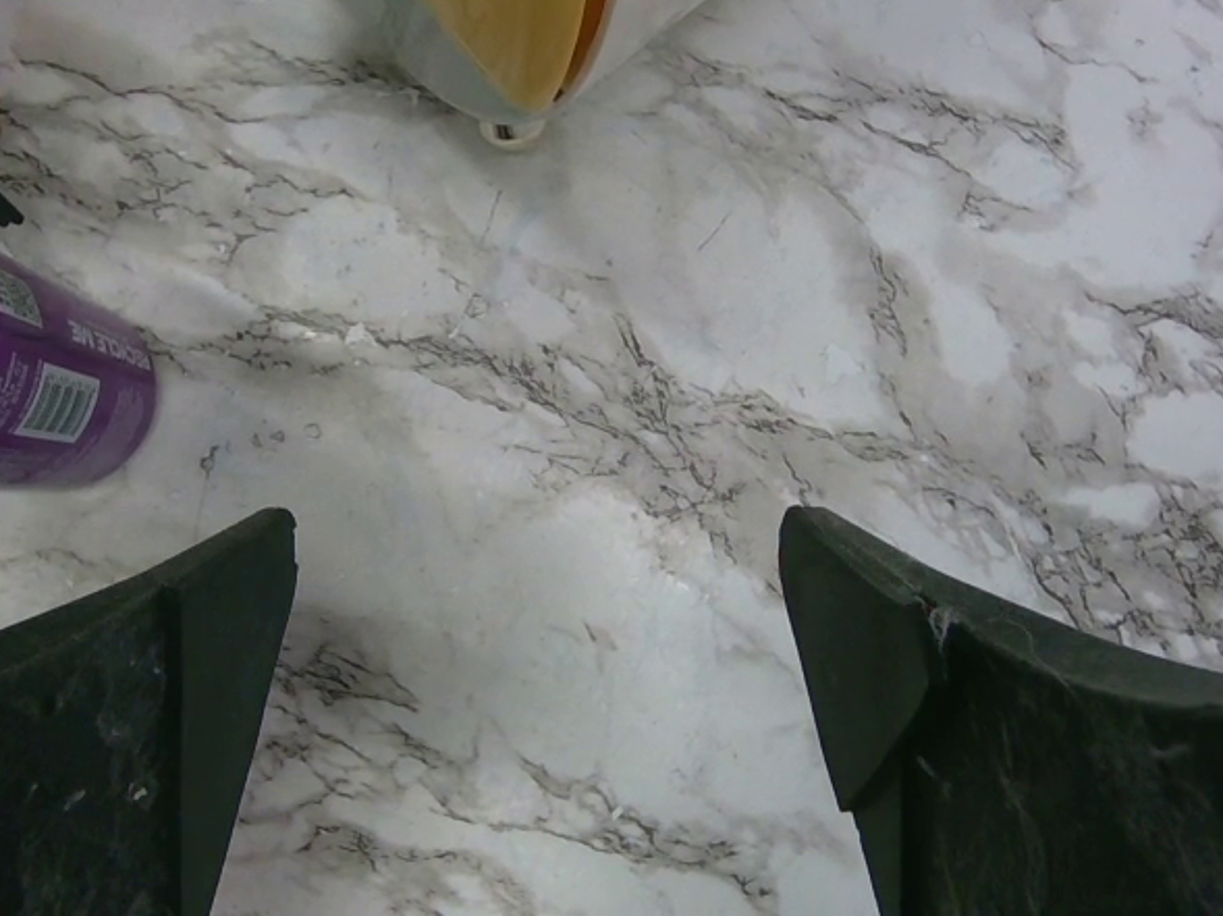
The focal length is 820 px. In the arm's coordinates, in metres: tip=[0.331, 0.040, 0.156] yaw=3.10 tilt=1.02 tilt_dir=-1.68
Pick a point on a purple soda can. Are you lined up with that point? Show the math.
Purple soda can: at (28, 381)
Going straight down, the gripper lands at: (506, 526)
Gap right in the image ~ -0.121 m
Gap up in the image ~ 0.035 m
Image right, in the arm's axes = (cos(yaw), sin(yaw)) = (cos(3.10), sin(3.10)) = (-0.999, 0.042)
Image up, in the arm's axes = (-sin(yaw), cos(yaw)) = (-0.042, -0.999)
Move = gap right * image right + gap up * image up = -0.121 * (-0.999, 0.042) + 0.035 * (-0.042, -0.999) = (0.119, -0.040) m
Goal = tip + move = (0.331, 0.040) + (0.119, -0.040) = (0.450, 0.000) m
Distance to move = sqrt(0.119**2 + (-0.040)**2) = 0.126 m
Lined up (within 0.02 m)? 0.126 >= 0.02, so no
